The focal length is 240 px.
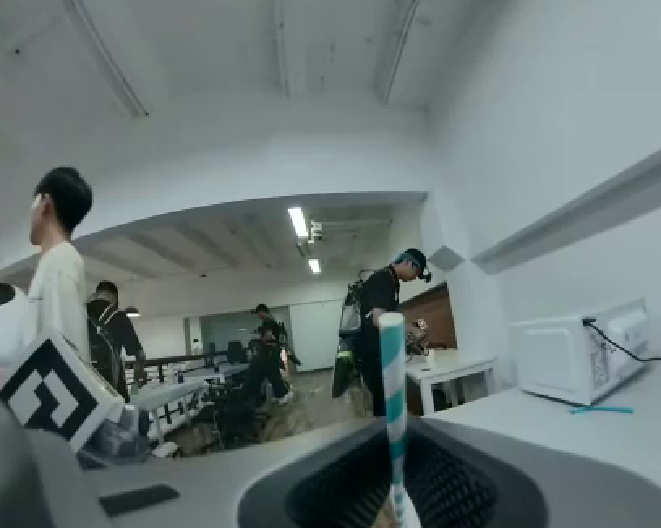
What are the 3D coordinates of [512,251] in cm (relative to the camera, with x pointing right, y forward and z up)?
(116.4, 130.7, 11.4)

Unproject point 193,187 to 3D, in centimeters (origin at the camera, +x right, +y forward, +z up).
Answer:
(-112.0, 195.5, 63.0)

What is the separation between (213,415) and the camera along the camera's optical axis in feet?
6.649

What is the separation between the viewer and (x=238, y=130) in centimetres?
209.7

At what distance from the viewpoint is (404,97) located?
2.081 m

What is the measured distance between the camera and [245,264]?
5773mm

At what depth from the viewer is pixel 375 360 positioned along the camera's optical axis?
4.847ft

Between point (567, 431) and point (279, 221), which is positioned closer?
point (567, 431)

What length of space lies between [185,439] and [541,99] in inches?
172.13

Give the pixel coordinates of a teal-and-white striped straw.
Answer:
[394, 370]

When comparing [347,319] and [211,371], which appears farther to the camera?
[211,371]

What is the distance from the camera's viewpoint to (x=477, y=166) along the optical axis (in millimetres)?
1453

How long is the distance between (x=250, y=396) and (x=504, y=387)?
94.11 inches

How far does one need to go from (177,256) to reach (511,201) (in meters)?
6.328

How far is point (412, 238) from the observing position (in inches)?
118.49

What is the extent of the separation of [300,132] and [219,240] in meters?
3.849

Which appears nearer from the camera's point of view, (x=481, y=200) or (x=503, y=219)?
(x=503, y=219)

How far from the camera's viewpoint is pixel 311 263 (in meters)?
5.336
